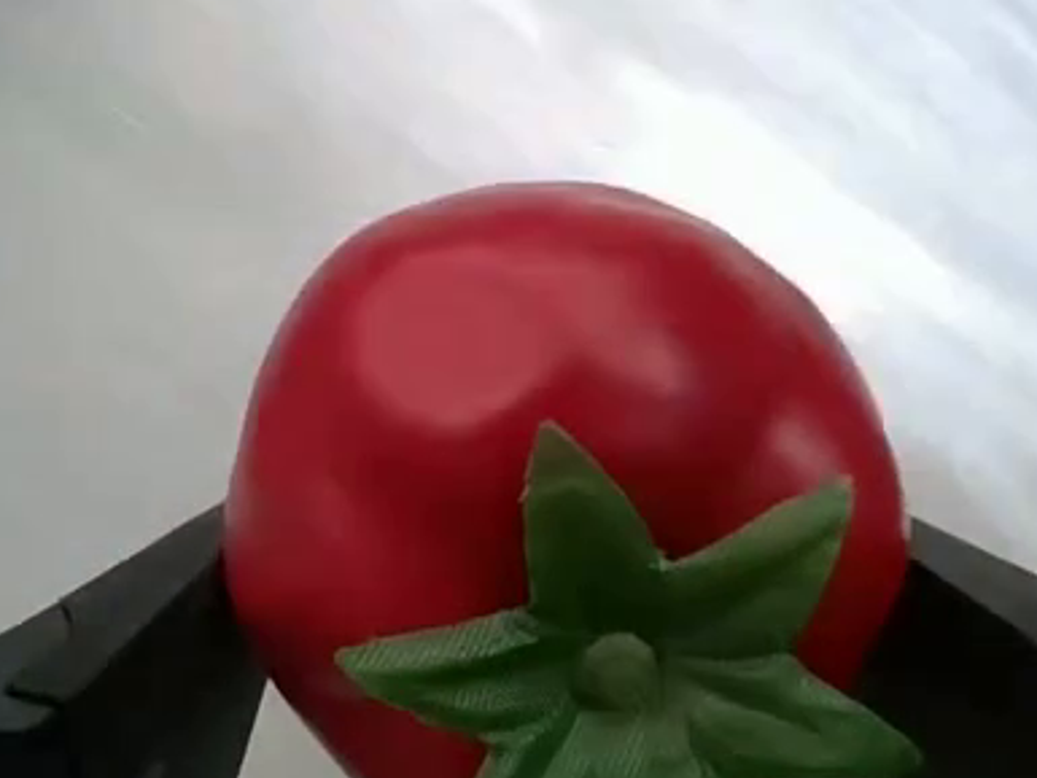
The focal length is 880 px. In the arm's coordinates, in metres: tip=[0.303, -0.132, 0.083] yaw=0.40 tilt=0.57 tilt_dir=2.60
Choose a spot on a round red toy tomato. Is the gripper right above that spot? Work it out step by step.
Round red toy tomato: pixel (534, 458)
Where the gripper would land: (547, 530)
Error right in the picture ≈ 0.010 m
Error up in the picture ≈ 0.009 m
Picture right, in the arm's axes = (cos(yaw), sin(yaw)) = (cos(0.40), sin(0.40)) = (0.921, 0.389)
Picture up, in the arm's axes = (-sin(yaw), cos(yaw)) = (-0.389, 0.921)
Move = error right × picture right + error up × picture up = 0.010 × (0.921, 0.389) + 0.009 × (-0.389, 0.921) = (0.006, 0.012) m
New position = tip + move = (0.303, -0.132) + (0.006, 0.012) = (0.309, -0.120) m
Length of the move = √(0.006² + 0.012²) = 0.013 m
Lined up (within 0.02 m)? 0.013 < 0.02, so yes
